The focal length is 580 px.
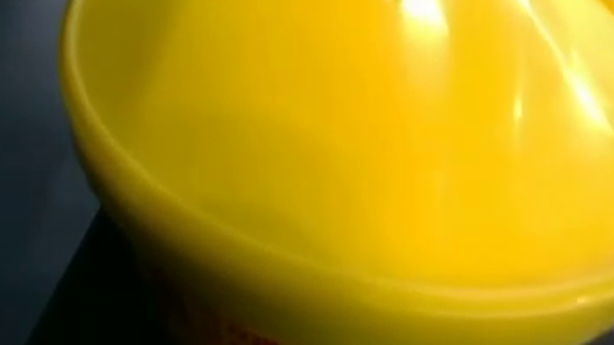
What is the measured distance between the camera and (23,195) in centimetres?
27.6

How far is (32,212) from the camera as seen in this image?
0.891ft

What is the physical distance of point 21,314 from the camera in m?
0.240

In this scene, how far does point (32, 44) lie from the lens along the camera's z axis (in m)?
0.346
